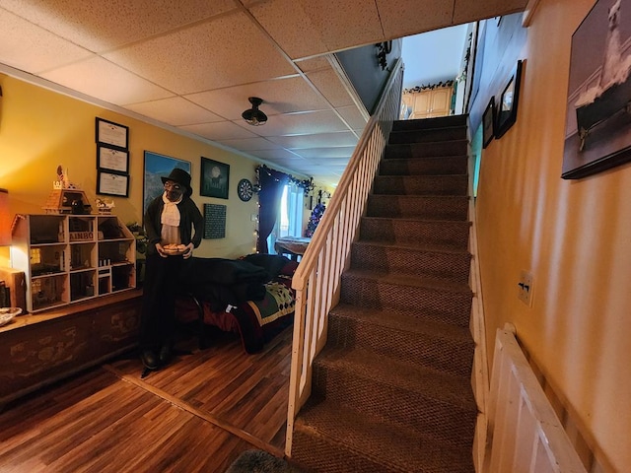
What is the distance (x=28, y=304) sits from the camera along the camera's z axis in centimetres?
182

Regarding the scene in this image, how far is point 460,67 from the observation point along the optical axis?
15.9 ft

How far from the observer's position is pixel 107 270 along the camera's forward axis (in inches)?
88.9

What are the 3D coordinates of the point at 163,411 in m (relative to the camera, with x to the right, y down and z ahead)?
(-1.00, 1.15, 1.76)

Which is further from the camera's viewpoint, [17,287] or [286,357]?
[286,357]

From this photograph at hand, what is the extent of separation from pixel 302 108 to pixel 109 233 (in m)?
2.08

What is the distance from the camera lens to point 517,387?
2.39 ft

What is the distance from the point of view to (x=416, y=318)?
169 centimetres

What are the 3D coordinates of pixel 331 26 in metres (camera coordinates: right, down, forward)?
(0.08, -1.07, 1.36)

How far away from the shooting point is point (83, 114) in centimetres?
225

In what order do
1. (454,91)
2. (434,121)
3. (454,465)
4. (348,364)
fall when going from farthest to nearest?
(454,91) → (434,121) → (348,364) → (454,465)

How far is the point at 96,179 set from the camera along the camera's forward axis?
2381mm

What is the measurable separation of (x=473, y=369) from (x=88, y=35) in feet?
8.85

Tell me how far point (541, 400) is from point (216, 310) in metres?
2.42

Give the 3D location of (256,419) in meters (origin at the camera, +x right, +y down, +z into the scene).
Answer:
(-0.38, 1.18, 1.73)

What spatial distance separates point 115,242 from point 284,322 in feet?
6.09

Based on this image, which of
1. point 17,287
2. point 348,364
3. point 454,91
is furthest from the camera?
point 454,91

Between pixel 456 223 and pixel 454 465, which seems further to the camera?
pixel 456 223

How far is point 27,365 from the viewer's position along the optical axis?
5.74ft

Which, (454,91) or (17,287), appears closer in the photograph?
(17,287)

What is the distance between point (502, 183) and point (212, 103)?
7.36ft

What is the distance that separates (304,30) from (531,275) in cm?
151

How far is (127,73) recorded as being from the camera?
1.84 metres
